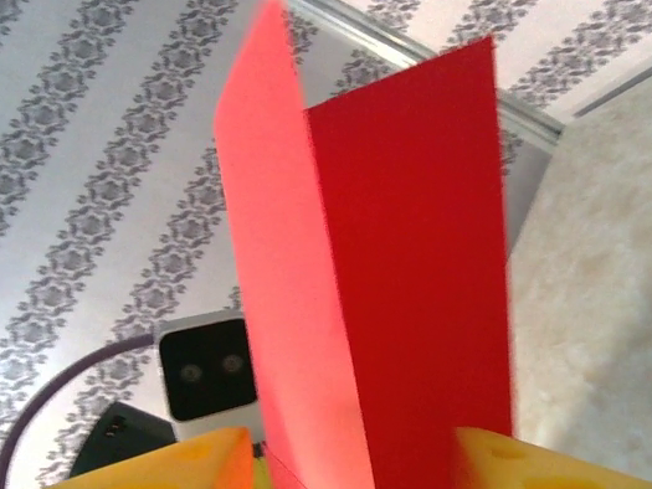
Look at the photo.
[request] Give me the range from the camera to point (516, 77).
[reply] Point (516, 77) sits about 782 mm away.
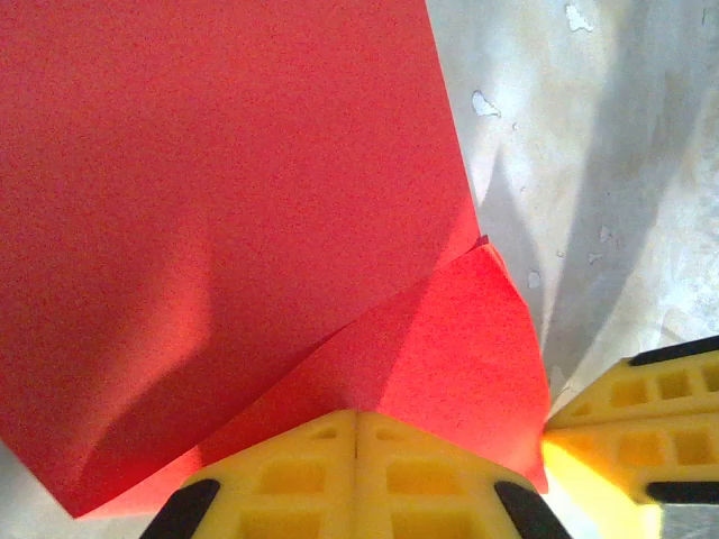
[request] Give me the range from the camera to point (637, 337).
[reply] Point (637, 337) sits about 192 mm away.
